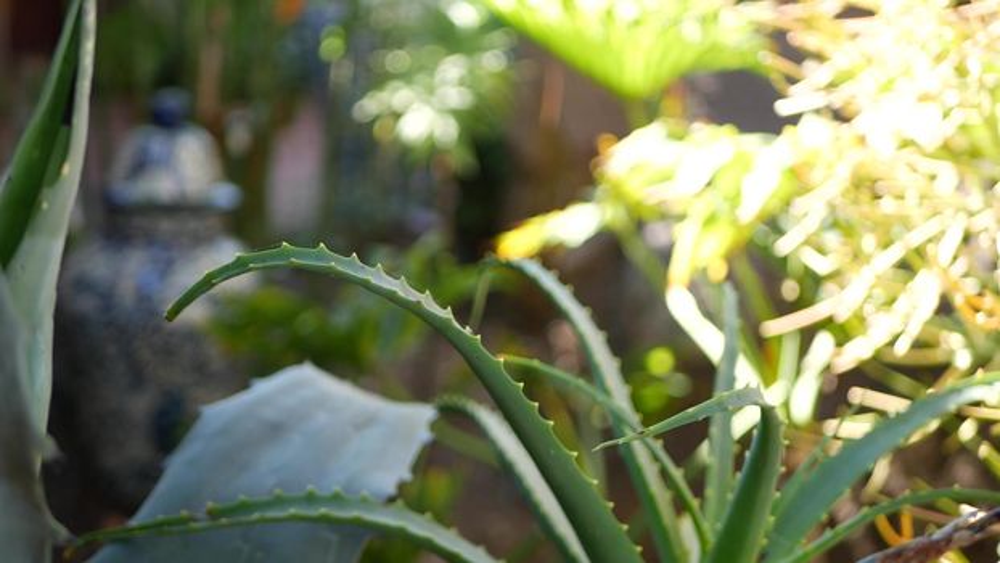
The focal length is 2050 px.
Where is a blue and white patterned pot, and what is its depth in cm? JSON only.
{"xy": [131, 301], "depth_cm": 240.7}
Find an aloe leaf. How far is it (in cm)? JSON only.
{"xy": [724, 419], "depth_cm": 134.7}
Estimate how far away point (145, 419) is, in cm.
244.0
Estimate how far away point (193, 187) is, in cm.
247.7
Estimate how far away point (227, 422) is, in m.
1.369
